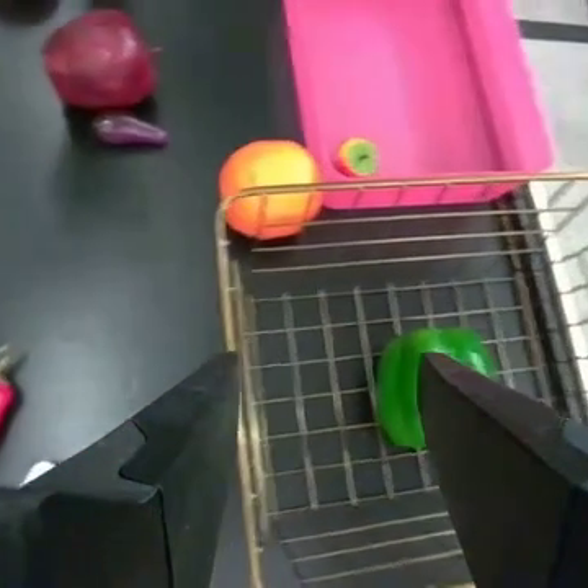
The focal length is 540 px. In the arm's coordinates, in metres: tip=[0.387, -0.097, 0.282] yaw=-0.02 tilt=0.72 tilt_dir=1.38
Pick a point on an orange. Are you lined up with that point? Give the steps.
Orange: at (267, 162)
Going straight down, the gripper lands at: (246, 453)
Offset right in the picture ≈ 0.002 m
Offset up in the picture ≈ 0.187 m
Picture right, in the arm's axes = (cos(yaw), sin(yaw)) = (cos(-0.02), sin(-0.02)) = (1.000, -0.020)
Picture up, in the arm's axes = (-sin(yaw), cos(yaw)) = (0.020, 1.000)
Move = offset right * picture right + offset up * picture up = 0.002 * (1.000, -0.020) + 0.187 * (0.020, 1.000) = (0.006, 0.187) m
Goal = tip + move = (0.387, -0.097) + (0.006, 0.187) = (0.393, 0.090) m
Distance to move = sqrt(0.006^2 + 0.187^2) = 0.187 m
Lined up (within 0.02 m)? 0.187 >= 0.02, so no
